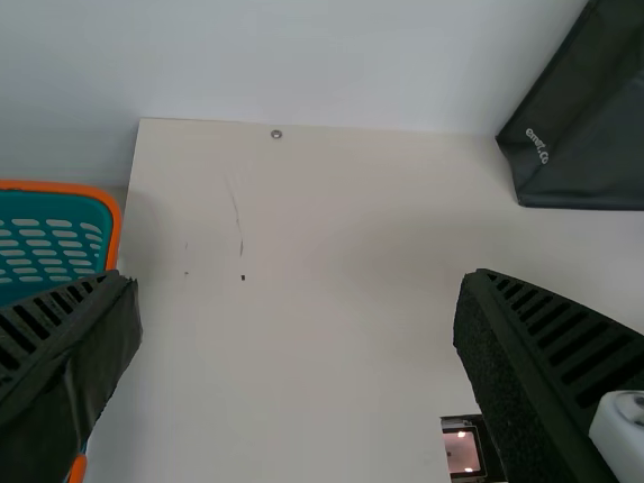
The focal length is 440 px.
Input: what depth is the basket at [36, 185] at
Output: 17.0 inches
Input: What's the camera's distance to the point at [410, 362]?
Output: 17.4 inches
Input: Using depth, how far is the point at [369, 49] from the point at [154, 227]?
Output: 12.3 inches
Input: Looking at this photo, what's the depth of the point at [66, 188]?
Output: 17.0 inches
